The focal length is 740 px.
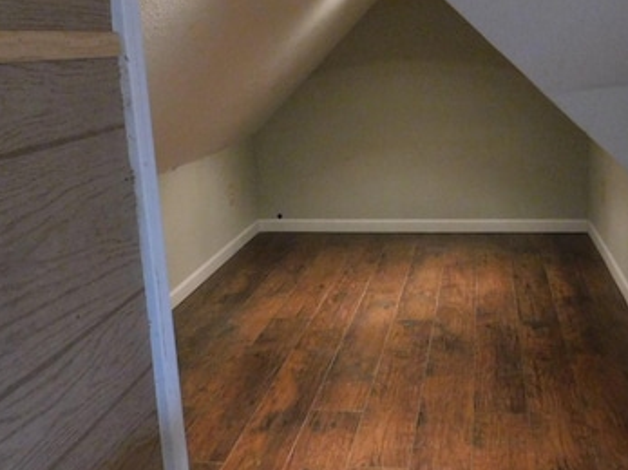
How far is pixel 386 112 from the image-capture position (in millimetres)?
4671

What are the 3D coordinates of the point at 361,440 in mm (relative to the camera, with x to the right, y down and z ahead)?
(161, 674, 2478)

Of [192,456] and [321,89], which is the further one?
[321,89]

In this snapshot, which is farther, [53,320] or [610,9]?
[610,9]

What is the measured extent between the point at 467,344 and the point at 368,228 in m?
1.87

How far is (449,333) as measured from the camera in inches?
127

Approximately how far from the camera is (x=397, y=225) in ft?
15.9

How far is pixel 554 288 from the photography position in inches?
144

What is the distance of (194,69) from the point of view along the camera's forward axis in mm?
2406

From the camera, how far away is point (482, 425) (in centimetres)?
248

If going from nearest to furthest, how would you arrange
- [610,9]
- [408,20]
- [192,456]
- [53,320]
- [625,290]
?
[53,320], [610,9], [192,456], [625,290], [408,20]

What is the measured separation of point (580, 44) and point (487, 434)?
163 centimetres

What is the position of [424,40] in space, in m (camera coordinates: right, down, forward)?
(0.69, -1.21, 4.51)

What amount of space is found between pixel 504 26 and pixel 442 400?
184 cm

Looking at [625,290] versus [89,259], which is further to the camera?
[625,290]

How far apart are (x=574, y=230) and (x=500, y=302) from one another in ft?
4.33

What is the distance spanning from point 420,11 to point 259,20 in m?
2.21

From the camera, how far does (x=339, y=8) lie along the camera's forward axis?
3495mm

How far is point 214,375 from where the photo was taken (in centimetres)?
303

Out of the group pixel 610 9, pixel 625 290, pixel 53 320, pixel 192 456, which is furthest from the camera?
pixel 625 290

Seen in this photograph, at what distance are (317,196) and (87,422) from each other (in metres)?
4.15

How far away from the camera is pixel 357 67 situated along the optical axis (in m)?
4.62

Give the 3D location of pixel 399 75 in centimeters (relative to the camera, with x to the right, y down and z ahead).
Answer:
(54, -101, 459)
